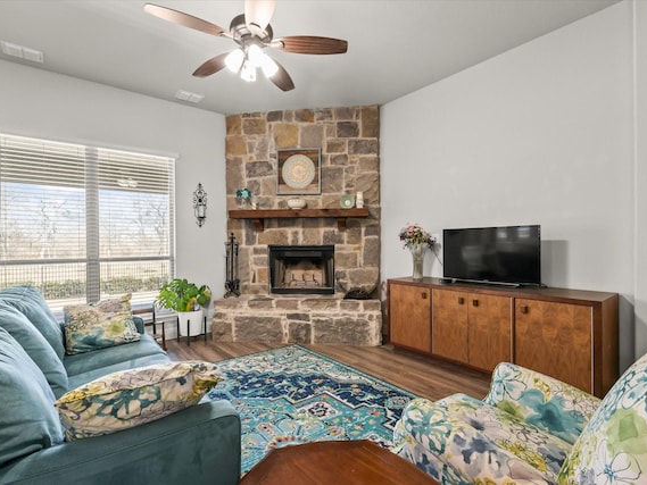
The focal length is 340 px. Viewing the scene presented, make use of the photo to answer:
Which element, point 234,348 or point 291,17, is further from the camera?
point 234,348

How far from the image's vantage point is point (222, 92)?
4025 mm

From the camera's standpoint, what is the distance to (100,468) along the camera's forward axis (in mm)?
907

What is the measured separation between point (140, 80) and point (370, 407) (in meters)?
3.95

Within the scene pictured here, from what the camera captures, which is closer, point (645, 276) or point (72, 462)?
point (72, 462)

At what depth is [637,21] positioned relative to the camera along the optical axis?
2.46m

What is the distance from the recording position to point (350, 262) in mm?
4575

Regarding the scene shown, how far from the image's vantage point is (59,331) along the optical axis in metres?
2.31

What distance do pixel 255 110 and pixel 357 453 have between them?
175 inches

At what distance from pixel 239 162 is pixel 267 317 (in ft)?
7.03

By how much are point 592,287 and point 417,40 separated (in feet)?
8.30

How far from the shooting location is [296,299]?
14.2 ft

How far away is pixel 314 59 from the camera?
331 centimetres

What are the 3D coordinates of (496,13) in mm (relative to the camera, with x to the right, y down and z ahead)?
(1335, -1779, 2704)

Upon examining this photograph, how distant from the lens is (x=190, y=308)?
4.13m

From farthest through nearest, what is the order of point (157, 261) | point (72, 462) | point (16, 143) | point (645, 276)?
point (157, 261)
point (16, 143)
point (645, 276)
point (72, 462)

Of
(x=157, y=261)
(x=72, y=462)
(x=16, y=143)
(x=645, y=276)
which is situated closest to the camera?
(x=72, y=462)

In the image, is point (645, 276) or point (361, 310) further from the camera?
point (361, 310)

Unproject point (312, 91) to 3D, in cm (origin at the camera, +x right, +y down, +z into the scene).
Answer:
(-14, -178, 404)

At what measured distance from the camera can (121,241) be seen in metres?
3.99

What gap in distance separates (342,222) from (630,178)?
2.80 meters

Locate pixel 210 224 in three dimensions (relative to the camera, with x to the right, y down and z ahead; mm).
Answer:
(-1545, -250, 4668)

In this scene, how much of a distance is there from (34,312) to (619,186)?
4.14m
